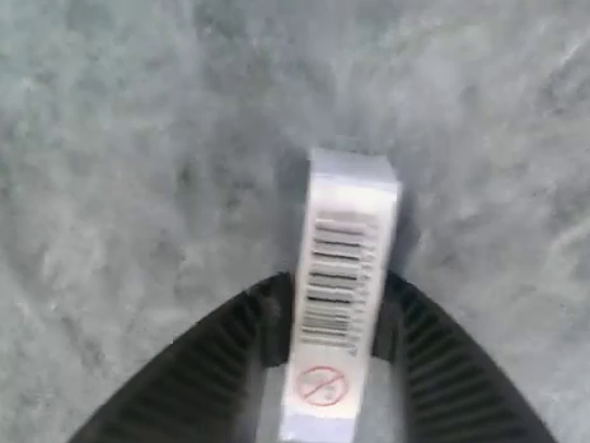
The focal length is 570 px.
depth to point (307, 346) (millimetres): 115
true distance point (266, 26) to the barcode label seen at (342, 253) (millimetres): 43
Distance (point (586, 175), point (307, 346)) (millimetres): 64
